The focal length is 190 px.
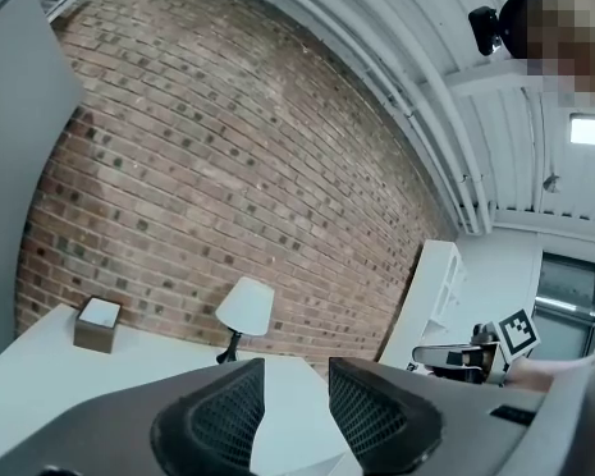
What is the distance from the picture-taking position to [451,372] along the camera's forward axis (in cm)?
20.6

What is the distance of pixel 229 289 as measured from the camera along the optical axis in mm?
785

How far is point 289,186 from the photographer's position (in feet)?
2.969

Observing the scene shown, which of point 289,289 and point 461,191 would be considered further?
point 461,191

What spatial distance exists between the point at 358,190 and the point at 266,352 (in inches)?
42.26

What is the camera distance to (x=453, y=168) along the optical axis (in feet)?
4.550

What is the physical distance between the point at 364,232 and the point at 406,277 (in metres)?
0.744

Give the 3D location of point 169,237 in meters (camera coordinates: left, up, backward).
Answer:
(0.483, 0.012, -0.654)

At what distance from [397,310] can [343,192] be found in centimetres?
118.9

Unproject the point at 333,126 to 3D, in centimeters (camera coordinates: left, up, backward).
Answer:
(-19.9, 63.2, -101.8)

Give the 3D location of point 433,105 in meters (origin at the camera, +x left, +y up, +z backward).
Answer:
(-0.931, 0.948, -1.070)

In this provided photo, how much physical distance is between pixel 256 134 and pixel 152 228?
1.880ft

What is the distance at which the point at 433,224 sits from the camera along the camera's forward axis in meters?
1.783

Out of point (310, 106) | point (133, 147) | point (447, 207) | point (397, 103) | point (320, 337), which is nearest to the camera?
point (133, 147)

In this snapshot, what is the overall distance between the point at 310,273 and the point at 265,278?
253 millimetres

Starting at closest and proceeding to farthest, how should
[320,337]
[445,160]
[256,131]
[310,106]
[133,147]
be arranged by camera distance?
[133,147] < [256,131] < [310,106] < [320,337] < [445,160]

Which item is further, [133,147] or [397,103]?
[397,103]

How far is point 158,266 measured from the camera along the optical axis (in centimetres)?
63.3

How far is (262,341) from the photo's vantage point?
0.881m

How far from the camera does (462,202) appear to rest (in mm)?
1786

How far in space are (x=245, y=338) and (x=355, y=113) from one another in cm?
143.3

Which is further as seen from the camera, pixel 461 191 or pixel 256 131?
pixel 461 191

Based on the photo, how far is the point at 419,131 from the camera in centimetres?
126.6
